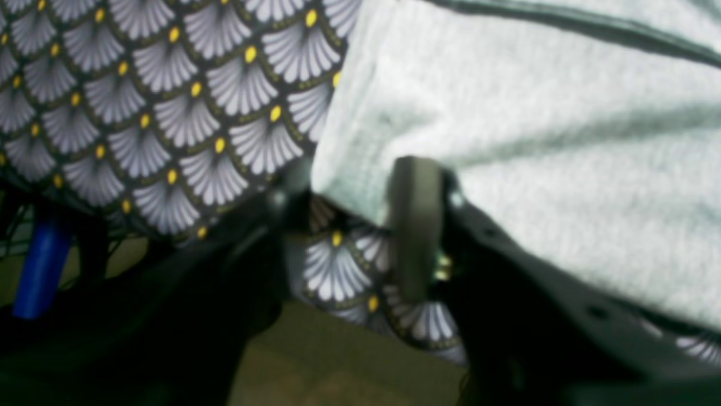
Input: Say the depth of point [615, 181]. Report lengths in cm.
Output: 11.4 cm
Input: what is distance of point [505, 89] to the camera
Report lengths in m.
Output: 0.117 m
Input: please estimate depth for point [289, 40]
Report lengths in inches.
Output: 5.3 in
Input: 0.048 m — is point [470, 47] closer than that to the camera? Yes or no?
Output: No
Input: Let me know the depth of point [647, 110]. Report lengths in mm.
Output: 114 mm
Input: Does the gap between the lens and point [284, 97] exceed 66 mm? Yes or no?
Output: Yes
